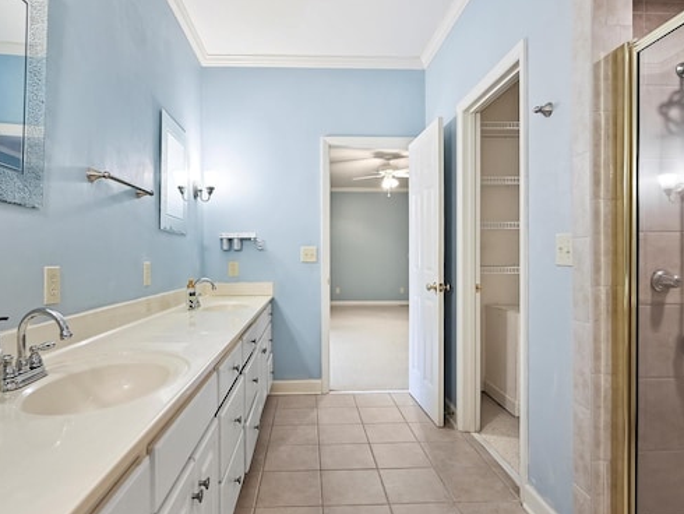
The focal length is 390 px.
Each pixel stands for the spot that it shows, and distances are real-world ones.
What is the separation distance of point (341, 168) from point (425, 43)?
12.0ft

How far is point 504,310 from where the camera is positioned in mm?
3036

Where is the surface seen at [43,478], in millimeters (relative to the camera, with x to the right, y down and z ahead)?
(-427, 317, 538)

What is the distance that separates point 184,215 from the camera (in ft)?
8.87

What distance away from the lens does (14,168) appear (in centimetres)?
109

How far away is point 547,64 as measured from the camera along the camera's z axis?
1.65 meters

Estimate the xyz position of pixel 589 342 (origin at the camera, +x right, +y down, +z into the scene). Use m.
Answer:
(0.87, 0.30, 1.39)

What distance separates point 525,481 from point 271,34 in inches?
125

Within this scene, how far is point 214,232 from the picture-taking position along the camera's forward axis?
10.4ft

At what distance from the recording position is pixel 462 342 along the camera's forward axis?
99.3 inches

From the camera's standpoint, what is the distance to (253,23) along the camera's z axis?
274 centimetres

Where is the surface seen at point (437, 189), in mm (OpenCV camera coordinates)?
(630, -447, 2606)

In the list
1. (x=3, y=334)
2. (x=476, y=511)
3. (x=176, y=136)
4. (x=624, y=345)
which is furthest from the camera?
(x=176, y=136)

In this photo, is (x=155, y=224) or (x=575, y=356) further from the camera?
(x=155, y=224)

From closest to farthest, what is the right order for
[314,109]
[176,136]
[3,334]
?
[3,334] → [176,136] → [314,109]

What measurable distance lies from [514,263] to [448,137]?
120cm

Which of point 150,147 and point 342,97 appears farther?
point 342,97

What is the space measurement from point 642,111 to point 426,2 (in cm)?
170

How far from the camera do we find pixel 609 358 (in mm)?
1382

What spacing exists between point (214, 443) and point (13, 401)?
1.89 feet

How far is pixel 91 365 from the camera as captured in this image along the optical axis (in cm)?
111

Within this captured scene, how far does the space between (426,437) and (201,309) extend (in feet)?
5.35

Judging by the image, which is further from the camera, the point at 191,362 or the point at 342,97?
the point at 342,97
